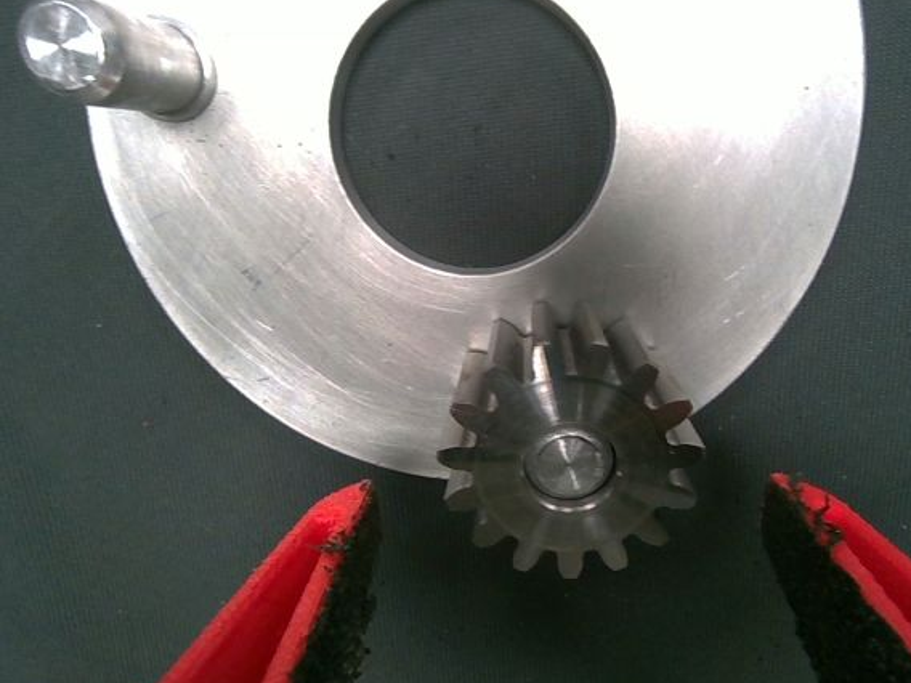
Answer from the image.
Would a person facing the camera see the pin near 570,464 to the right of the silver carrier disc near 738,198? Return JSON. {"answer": "yes"}
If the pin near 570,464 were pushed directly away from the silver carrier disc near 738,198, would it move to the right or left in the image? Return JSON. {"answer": "left"}
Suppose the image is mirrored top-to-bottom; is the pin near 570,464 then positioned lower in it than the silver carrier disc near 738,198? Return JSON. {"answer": "no"}
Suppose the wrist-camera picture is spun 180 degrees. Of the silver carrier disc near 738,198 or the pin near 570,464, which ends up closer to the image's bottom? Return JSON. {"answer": "the silver carrier disc"}
